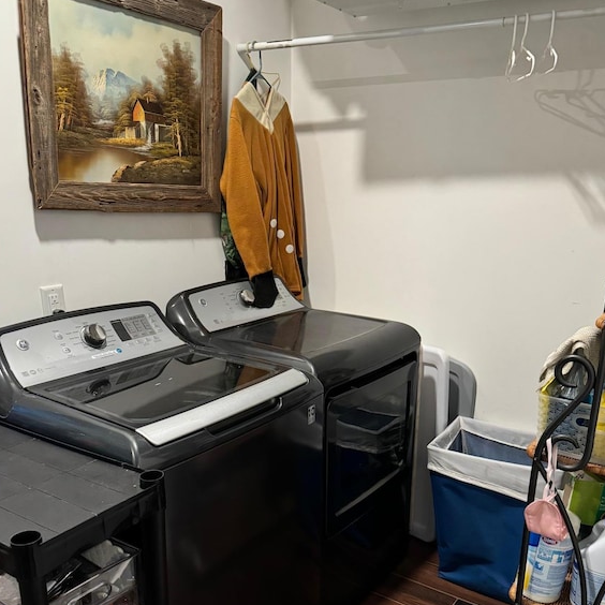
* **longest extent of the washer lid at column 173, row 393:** 2.1 ft
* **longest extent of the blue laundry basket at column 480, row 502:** 1.8 ft
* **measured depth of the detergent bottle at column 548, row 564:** 6.1 ft
